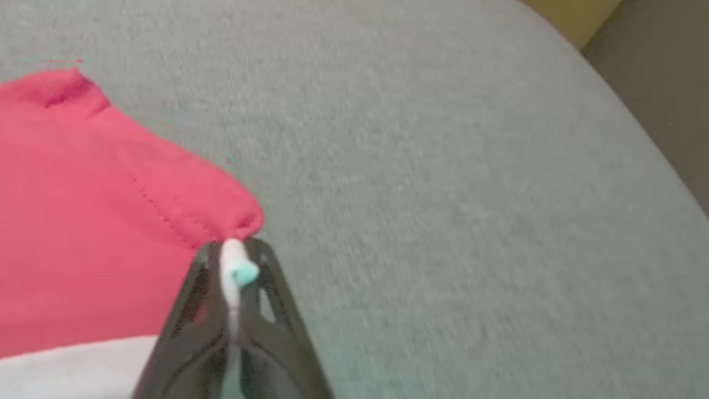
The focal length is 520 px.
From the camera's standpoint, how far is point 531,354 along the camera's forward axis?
0.659 ft

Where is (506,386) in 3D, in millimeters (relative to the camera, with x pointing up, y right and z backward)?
(-63, 50, -190)

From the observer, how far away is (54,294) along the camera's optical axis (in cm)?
13.3

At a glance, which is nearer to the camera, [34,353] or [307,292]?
[34,353]

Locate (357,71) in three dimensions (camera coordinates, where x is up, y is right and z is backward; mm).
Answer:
(62, 0, -264)

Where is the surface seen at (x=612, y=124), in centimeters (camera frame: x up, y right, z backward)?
(3.9, 13.3, -31.5)

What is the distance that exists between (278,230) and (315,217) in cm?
1.7

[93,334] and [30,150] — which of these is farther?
[30,150]

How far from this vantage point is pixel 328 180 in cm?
21.4

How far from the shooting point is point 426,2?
1.086 feet

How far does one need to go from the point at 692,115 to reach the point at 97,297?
57.1cm

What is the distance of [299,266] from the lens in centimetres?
18.7

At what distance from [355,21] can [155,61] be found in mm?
115

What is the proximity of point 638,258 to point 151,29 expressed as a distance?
0.24 m

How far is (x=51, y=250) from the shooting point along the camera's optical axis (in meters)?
0.14

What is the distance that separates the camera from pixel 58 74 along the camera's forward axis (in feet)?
0.61

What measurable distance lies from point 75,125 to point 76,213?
41 millimetres

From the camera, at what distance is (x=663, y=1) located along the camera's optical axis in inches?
21.95

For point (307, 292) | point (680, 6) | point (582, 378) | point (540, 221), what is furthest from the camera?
point (680, 6)

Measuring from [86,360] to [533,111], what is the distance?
9.56 inches

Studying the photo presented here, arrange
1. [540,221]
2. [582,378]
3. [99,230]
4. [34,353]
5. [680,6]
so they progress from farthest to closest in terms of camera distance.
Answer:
[680,6]
[540,221]
[582,378]
[99,230]
[34,353]

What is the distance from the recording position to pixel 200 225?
6.14 inches

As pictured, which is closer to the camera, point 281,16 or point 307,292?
point 307,292
